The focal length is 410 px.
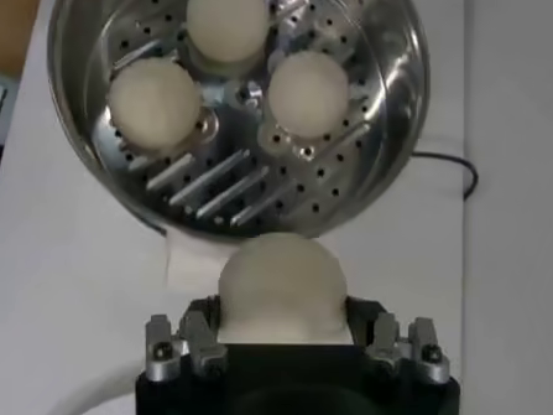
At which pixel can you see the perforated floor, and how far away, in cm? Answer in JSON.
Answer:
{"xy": [235, 185], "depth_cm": 37.0}

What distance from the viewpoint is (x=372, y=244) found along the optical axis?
527 mm

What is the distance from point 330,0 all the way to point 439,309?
0.380 meters

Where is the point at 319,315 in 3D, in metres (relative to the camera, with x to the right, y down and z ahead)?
(0.023, 0.058, 0.222)

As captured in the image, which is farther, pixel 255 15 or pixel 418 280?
pixel 418 280

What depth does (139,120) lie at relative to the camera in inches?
13.03

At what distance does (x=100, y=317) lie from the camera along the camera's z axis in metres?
0.462

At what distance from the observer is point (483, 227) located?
535mm

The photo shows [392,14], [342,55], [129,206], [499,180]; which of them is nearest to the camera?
[129,206]

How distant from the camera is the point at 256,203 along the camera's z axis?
0.370 metres

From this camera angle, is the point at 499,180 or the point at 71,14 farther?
the point at 499,180

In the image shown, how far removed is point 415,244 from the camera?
533mm

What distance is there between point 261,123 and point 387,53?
0.426ft

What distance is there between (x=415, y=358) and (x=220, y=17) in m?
0.316

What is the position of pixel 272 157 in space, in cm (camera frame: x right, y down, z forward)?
(-0.4, -4.6, 38.0)

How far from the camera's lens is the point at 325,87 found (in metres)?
0.357

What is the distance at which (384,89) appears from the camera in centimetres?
39.3

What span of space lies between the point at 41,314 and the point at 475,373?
0.520m
